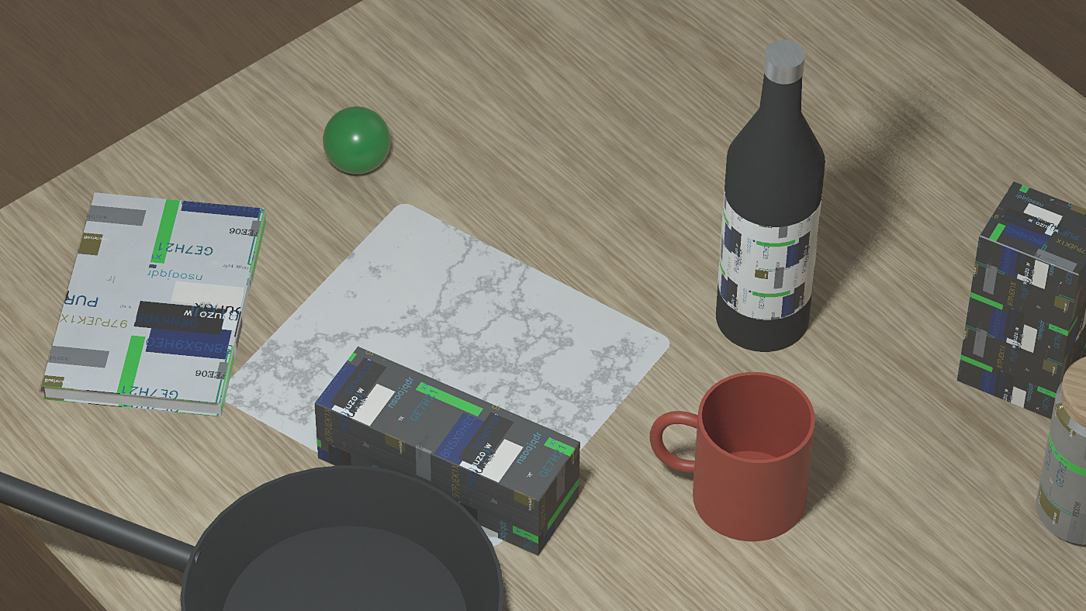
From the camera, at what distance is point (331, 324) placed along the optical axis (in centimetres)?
282.3

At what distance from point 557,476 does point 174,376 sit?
335 millimetres

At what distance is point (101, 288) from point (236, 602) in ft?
1.074

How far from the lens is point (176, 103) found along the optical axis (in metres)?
3.956

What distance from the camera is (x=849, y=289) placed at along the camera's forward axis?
2853 mm

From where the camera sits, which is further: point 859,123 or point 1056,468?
point 859,123

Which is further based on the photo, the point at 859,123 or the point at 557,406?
the point at 859,123

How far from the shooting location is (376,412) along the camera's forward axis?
267.5 cm

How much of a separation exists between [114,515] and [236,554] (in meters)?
0.111

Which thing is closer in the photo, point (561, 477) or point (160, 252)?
point (561, 477)

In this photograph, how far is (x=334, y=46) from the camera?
3031 millimetres

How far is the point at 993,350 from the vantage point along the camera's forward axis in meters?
2.742

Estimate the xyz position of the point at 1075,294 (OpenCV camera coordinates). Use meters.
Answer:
(0.404, -0.009, 2.650)

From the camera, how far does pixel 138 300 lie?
9.238 feet

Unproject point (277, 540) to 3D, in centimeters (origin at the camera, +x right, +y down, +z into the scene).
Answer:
(-20.3, 18.0, 267.4)

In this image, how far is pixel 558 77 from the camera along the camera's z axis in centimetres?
300.8

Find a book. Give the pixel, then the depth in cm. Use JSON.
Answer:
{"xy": [155, 305], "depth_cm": 281.3}

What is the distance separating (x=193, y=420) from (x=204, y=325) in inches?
3.38
